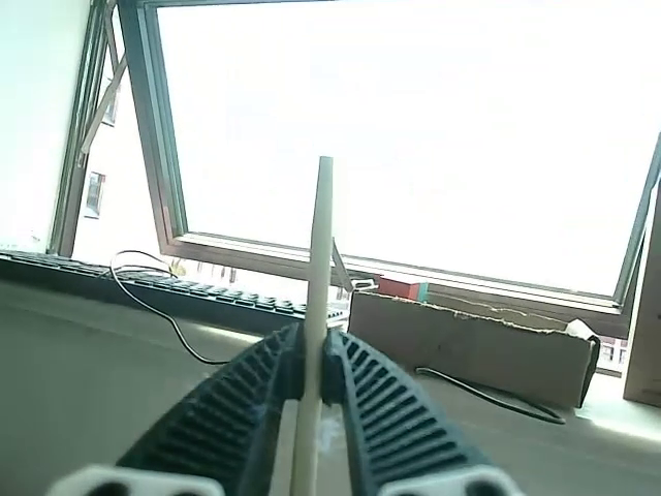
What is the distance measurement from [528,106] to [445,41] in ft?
0.45

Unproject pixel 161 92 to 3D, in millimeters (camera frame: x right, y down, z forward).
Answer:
(-297, -256, 768)

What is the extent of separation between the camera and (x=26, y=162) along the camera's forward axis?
0.60 m

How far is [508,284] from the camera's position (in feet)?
2.30

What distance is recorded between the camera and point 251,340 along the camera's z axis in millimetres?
393

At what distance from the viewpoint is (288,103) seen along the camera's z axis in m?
0.72

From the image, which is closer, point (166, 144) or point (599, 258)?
point (599, 258)

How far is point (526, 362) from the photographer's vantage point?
12.74 inches

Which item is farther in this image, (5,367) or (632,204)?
(632,204)

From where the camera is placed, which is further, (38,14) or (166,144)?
(166,144)

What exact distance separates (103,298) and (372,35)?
0.48 metres

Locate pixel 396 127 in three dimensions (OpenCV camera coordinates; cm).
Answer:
(7.8, -17.6, 68.1)

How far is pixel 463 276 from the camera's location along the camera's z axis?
0.72 m

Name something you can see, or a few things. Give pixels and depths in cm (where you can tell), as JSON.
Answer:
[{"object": "cardboard box", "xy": [465, 341], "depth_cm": 34.0}, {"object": "window", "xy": [413, 134]}]

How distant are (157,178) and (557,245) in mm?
650

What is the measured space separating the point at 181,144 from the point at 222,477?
81.7 centimetres

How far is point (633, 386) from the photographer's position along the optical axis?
0.37 m

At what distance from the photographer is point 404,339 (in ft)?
1.18
